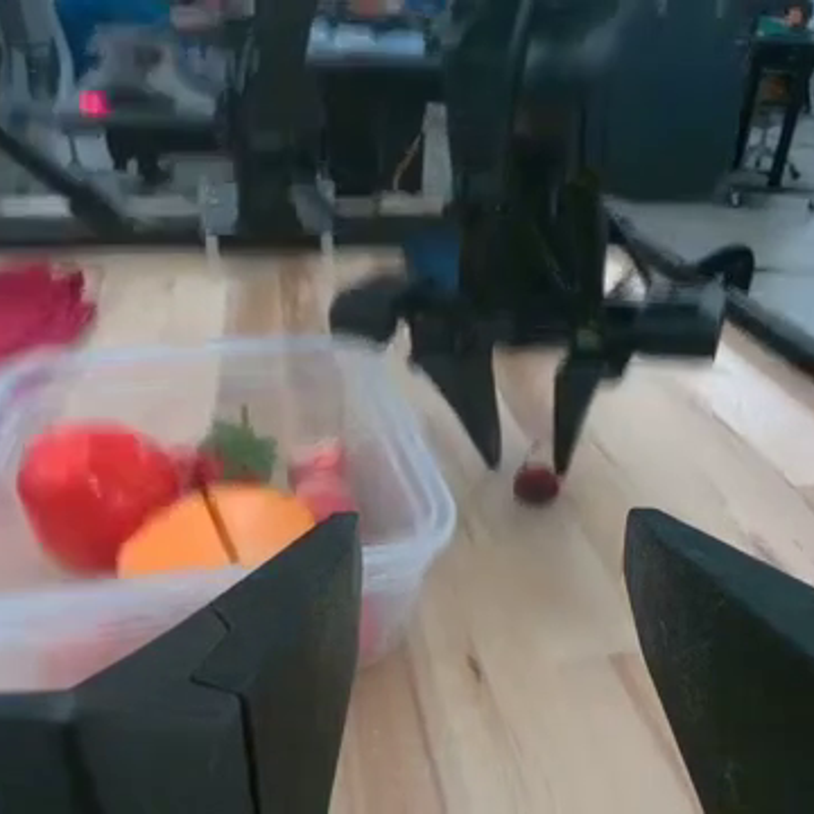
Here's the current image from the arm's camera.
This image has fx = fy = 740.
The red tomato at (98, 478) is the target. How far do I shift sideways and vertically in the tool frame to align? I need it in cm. Left: 13.8 centimeters; down: 6.9 centimeters
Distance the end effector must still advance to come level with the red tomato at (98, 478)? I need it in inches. 6.3 inches
